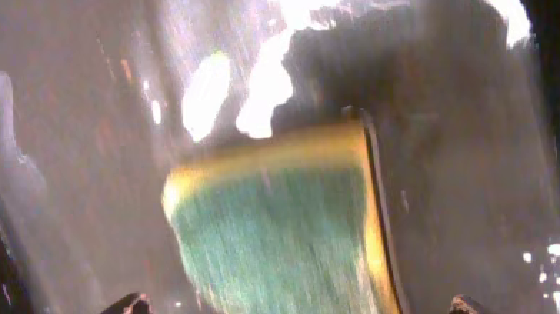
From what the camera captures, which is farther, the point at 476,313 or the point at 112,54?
the point at 112,54

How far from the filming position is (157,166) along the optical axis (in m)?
0.147

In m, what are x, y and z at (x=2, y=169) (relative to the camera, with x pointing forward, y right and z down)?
(0.153, -0.090, 0.004)

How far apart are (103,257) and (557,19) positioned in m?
0.157

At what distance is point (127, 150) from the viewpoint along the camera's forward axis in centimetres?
14.8

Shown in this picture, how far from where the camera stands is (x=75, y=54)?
5.65 inches

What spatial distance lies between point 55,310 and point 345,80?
0.124 m

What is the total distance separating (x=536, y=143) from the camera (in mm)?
133

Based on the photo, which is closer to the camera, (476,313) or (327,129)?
(476,313)

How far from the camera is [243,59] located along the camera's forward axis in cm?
13.7

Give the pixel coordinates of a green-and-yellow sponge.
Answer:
(293, 280)

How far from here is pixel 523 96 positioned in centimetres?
13.0

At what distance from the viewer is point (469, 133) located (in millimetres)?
134

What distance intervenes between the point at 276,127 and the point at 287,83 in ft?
0.045

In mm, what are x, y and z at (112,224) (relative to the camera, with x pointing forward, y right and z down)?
(154, -55, 22)

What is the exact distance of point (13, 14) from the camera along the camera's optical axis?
143 mm

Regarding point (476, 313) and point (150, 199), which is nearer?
point (476, 313)

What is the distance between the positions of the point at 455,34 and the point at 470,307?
0.079 meters
